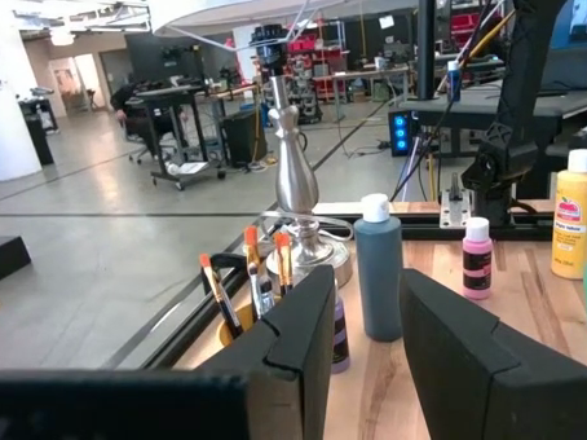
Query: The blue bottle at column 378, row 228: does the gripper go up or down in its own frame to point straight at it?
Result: Move down.
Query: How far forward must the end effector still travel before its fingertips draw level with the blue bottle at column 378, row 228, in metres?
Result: About 0.295 metres along the axis.
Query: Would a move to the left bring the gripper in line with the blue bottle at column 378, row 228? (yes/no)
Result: no
